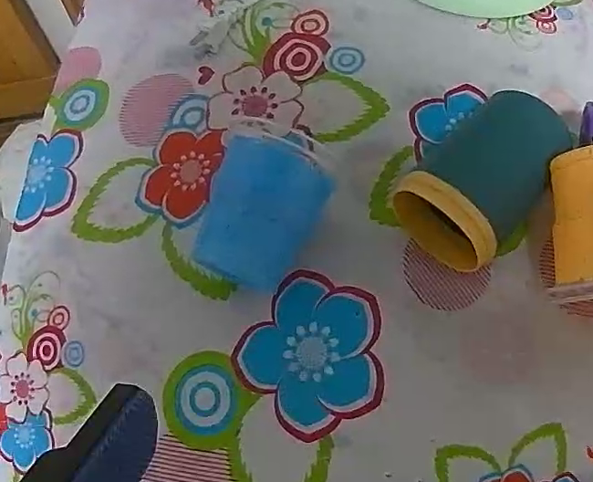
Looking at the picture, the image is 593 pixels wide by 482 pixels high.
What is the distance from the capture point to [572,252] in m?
0.268

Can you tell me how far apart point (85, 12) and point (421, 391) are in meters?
0.429

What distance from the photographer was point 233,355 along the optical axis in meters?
0.320

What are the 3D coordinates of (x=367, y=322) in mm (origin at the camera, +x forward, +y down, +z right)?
(318, 47, 40)

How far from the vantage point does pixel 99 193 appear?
0.376m

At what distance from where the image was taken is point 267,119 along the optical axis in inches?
15.22

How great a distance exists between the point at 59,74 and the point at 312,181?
26.9cm

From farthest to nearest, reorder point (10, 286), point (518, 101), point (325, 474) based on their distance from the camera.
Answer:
point (10, 286) → point (518, 101) → point (325, 474)

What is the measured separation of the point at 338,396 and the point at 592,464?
5.96 inches

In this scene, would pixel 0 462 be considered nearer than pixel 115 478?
No

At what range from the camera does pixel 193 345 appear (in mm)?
325

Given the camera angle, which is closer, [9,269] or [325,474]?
[325,474]

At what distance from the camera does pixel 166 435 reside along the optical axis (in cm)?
30.4

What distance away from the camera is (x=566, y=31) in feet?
1.302

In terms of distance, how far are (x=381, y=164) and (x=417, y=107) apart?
5.5 centimetres

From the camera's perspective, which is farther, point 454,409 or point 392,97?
point 392,97

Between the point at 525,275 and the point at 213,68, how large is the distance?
0.882 feet

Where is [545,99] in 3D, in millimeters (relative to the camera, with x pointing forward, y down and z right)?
(371, -104, 179)

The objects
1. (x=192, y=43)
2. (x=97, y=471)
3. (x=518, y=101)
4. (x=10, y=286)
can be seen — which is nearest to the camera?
(x=97, y=471)

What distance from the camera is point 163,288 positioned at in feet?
1.121

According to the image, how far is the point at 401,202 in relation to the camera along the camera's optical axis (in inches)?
12.80

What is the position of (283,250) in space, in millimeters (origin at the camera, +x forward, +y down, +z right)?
(305, 5, -7)

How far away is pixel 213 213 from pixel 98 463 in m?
0.219
